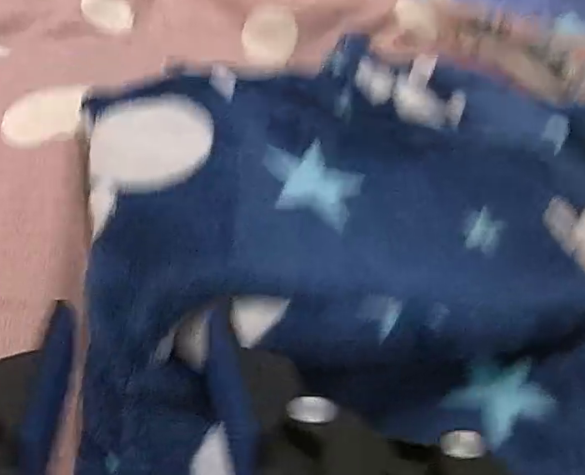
Input: For the spot at pixel (26, 436) and the spot at pixel (447, 139), whose distance to the camera is larger? Reply in plain English.
Output: It would be the spot at pixel (447, 139).
Input: Find the depth of the spot at pixel (446, 414). Answer in m. Round it. Reply in plain English.
Output: It's about 0.19 m away.
Input: is the spot at pixel (474, 156) closer than 0.4 m to the camera
Output: yes
